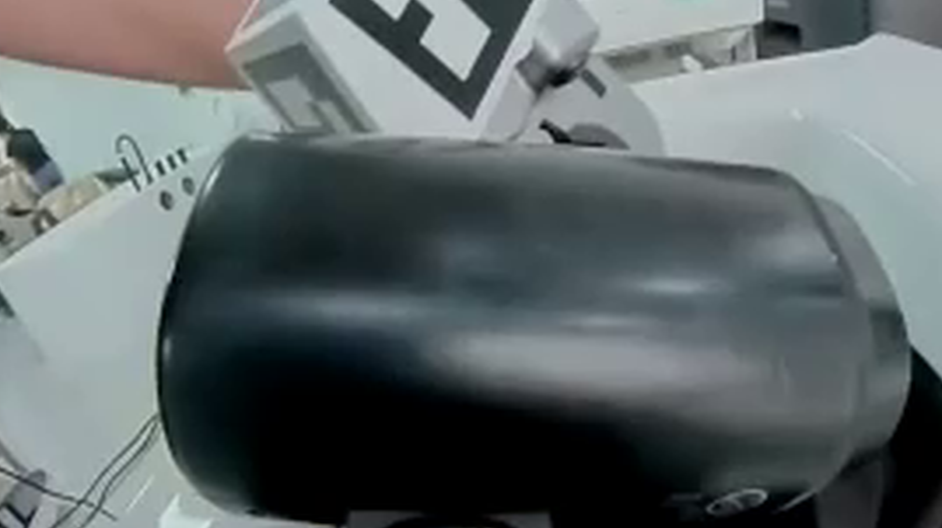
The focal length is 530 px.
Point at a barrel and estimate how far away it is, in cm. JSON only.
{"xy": [541, 319], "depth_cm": 8.0}
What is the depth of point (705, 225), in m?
0.087
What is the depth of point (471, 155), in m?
0.095
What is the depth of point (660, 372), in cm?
8.0
